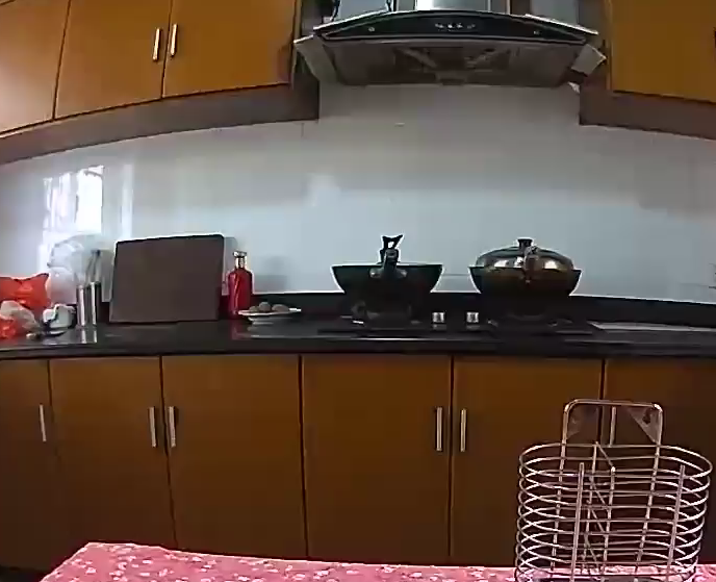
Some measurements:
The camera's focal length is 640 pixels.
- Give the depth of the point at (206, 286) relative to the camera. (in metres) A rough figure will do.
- 2.06 metres.
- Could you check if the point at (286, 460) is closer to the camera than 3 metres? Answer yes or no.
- Yes.
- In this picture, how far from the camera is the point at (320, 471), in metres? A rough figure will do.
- 1.53 metres.
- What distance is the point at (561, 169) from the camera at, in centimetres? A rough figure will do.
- 200 centimetres.
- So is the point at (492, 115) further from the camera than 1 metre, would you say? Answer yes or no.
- Yes.
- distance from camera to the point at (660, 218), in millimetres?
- 1957 millimetres.
